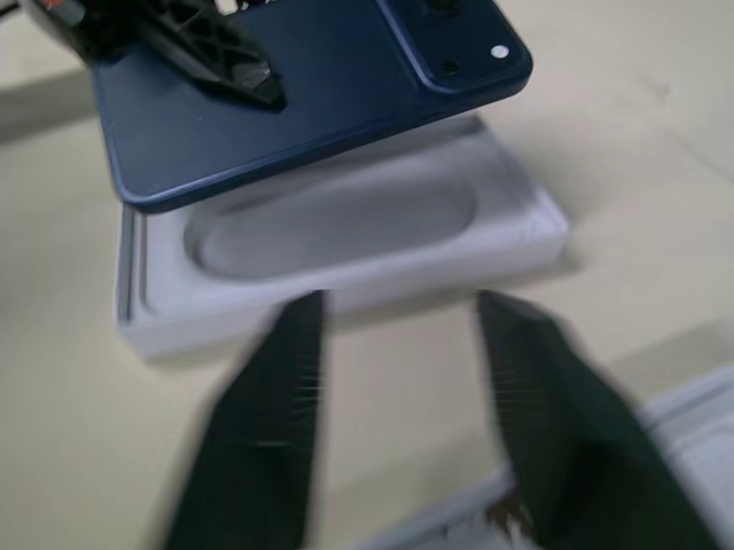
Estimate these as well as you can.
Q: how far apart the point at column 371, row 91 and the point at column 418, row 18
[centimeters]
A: 4.1
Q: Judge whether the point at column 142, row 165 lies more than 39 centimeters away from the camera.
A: no
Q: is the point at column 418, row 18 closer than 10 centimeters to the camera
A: no
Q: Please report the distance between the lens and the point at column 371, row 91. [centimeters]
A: 17.2
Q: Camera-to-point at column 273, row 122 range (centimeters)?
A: 16.6
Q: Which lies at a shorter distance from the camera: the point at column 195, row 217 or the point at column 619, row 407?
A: point at column 619, row 407
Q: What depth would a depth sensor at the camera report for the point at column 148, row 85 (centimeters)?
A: 16.9
